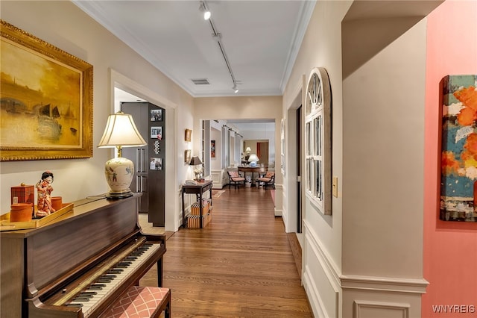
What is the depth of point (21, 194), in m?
1.286
